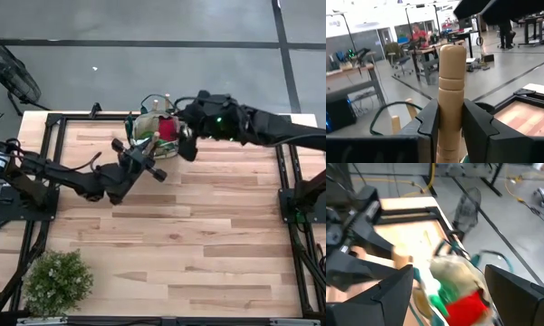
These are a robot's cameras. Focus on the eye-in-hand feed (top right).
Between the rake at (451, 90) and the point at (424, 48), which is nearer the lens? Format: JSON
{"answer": "rake at (451, 90)"}
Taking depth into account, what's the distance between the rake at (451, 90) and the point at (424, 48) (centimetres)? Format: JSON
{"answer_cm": 340.6}
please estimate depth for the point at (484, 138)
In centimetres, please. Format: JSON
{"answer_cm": 6.5}
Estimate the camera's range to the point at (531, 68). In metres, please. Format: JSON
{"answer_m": 3.197}
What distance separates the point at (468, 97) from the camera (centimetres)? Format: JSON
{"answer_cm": 254.5}
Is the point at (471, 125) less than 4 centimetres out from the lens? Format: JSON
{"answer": false}
